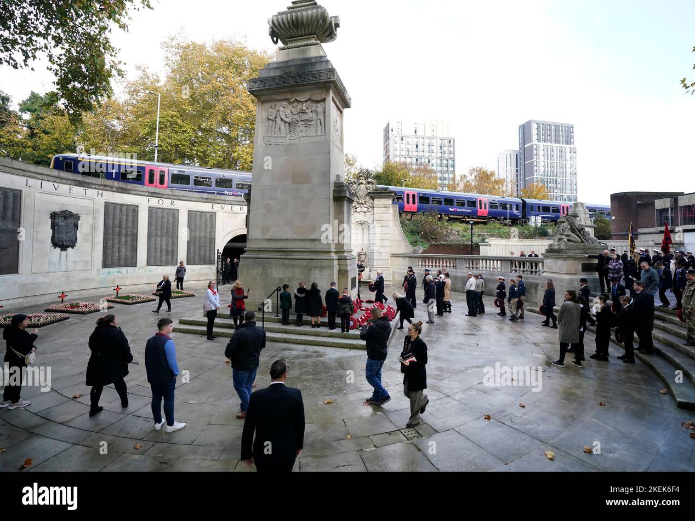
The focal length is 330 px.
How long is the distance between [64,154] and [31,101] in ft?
71.8

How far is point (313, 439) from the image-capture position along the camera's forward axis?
4575mm

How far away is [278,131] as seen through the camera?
11.4m

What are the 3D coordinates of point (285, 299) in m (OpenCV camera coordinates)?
(-1.81, 1.17, 9.84)

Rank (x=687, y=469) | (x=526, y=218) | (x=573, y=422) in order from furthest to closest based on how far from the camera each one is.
(x=526, y=218) > (x=573, y=422) > (x=687, y=469)

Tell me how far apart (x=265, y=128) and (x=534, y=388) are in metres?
10.8

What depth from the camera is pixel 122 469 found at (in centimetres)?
395

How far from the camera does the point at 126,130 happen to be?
30619mm

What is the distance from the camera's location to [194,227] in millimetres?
21627

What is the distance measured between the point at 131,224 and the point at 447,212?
26731 millimetres

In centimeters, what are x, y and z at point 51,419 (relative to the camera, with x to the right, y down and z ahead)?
(-462, 250, 525)

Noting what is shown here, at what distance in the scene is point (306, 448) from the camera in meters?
4.39

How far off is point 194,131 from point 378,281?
84.5 ft

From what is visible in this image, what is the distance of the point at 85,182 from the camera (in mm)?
16709

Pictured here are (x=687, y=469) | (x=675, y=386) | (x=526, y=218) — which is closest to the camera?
(x=687, y=469)

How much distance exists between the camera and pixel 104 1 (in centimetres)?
1015

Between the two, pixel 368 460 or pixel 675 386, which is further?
pixel 675 386

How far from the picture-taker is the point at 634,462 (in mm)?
4089

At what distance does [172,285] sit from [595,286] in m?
22.1

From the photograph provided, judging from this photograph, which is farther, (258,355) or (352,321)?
(352,321)

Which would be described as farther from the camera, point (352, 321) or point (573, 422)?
point (352, 321)

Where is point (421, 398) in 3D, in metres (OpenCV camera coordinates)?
(1.12, 2.08, 4.98)
